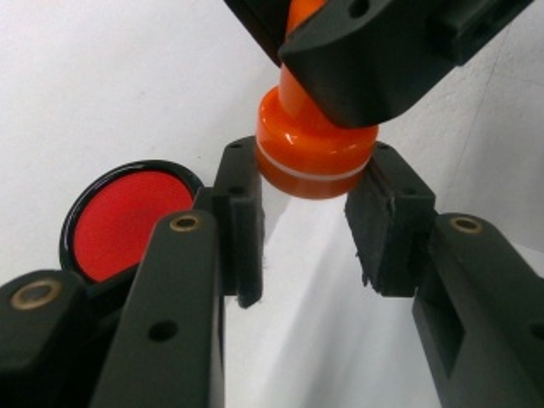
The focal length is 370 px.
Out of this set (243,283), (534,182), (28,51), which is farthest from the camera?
(28,51)

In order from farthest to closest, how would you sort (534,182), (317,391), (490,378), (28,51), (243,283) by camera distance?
(28,51) → (534,182) → (317,391) → (243,283) → (490,378)

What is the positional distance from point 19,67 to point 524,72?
31.4 cm

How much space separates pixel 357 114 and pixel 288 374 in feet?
0.352

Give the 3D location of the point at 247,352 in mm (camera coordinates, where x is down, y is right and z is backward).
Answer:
(57, -9, -140)

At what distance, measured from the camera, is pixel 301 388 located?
0.131m

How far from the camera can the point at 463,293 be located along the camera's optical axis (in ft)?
0.201

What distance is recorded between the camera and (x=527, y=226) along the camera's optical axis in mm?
148

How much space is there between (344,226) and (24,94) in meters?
0.222

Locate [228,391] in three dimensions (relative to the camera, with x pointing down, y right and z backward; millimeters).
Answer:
(68, -16, -134)

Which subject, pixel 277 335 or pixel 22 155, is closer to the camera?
pixel 277 335

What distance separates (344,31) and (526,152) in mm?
159

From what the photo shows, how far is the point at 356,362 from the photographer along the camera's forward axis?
5.22 inches

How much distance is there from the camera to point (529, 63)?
0.626 feet

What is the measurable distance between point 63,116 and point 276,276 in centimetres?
16.7

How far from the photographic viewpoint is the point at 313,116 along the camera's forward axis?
6.8cm

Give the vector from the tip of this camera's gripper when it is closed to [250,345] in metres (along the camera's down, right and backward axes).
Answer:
(0.059, -0.015, -0.034)

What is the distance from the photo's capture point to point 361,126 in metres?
0.063

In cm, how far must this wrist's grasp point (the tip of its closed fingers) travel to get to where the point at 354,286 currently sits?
6.0

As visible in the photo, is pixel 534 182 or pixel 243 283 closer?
pixel 243 283

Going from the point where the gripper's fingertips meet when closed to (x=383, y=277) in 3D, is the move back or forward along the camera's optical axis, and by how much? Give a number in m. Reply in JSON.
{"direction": "back", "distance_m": 0.024}

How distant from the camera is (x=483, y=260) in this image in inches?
2.49

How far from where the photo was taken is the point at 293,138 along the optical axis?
72mm

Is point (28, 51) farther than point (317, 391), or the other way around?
point (28, 51)

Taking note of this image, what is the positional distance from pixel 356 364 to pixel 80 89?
8.79 inches

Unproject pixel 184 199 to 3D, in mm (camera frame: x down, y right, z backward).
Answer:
(-2, -39, -165)

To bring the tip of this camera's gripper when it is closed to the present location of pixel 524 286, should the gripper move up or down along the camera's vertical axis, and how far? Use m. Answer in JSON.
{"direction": "down", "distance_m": 0.018}
